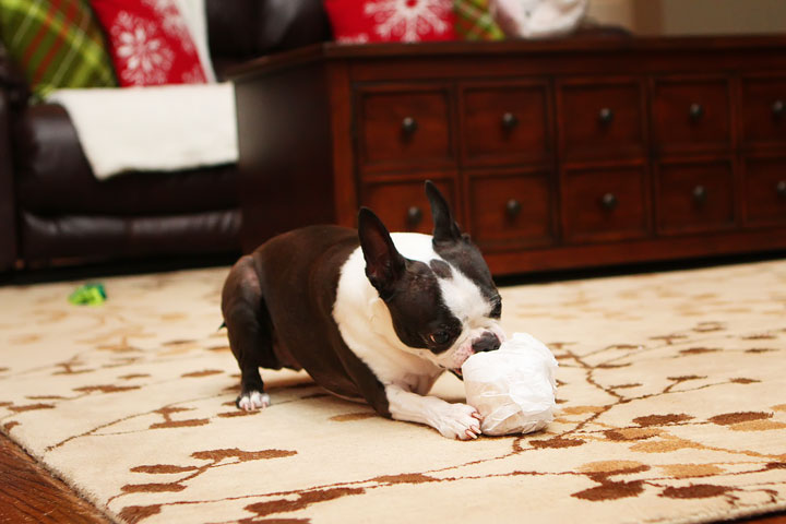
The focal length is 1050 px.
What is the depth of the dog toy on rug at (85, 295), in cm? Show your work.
Endpoints: (68, 298), (106, 293)
Physical span ≈ 11.6 cm
Apparent span = sqrt((106 - 68)^2 + (298 - 293)^2) = 38 px
Distance = focal length * physical span / apparent span = 1050 * 11.6 / 38 = 320.5 cm
